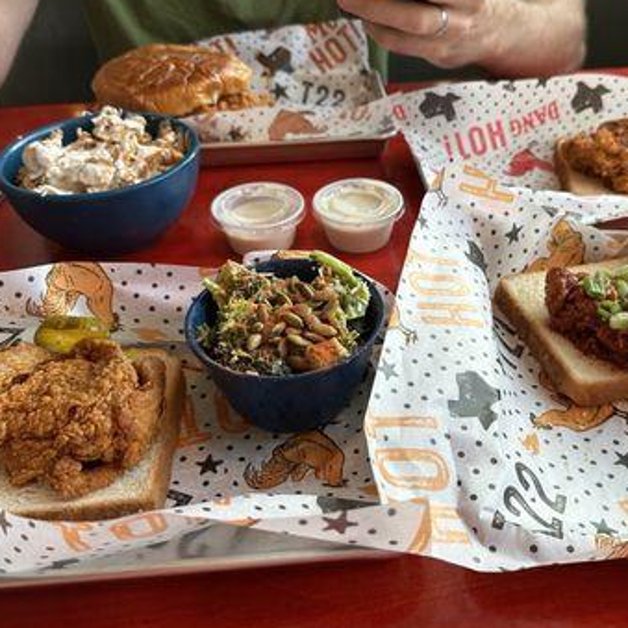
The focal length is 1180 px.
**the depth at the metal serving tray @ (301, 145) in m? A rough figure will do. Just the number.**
0.88

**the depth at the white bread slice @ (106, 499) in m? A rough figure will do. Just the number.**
0.61

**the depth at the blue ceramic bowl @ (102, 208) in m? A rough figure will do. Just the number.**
0.74

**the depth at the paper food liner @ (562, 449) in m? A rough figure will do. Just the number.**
0.65

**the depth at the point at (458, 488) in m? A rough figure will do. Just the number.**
0.59

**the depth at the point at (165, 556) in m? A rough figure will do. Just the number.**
0.57

